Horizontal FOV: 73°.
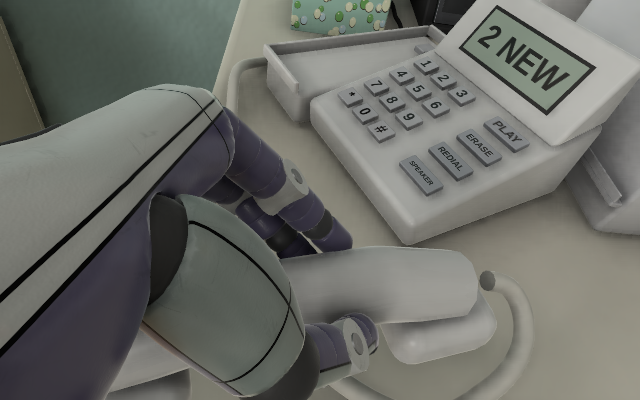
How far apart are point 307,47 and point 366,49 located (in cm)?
6.5

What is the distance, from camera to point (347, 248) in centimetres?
18.0

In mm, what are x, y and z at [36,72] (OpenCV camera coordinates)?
(-544, -244, 835)

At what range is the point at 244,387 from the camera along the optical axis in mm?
95

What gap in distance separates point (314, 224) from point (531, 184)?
25.3 centimetres

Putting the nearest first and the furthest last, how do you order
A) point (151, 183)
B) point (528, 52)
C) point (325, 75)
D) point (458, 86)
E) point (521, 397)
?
point (151, 183)
point (521, 397)
point (528, 52)
point (458, 86)
point (325, 75)

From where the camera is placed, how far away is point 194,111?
10.9cm

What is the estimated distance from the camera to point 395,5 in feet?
2.09

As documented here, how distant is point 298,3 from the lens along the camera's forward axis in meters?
0.51

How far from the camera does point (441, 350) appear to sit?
7.49 inches

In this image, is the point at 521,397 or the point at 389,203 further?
the point at 389,203

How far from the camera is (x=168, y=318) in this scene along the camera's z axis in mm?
81

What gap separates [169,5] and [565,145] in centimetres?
67.0

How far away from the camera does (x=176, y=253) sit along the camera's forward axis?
8.0 centimetres

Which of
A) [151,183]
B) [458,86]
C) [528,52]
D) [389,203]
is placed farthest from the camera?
[458,86]

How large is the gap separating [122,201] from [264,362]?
0.149 ft

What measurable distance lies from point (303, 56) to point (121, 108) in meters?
0.35

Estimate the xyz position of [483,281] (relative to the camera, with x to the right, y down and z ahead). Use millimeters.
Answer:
(80, 40, 214)

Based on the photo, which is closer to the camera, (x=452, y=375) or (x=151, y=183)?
(x=151, y=183)

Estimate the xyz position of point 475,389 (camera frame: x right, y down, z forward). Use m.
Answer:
(0.071, 0.087, 0.200)

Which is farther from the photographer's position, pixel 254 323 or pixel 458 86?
pixel 458 86

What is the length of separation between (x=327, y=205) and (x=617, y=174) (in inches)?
9.29

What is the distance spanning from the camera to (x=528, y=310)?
0.704ft
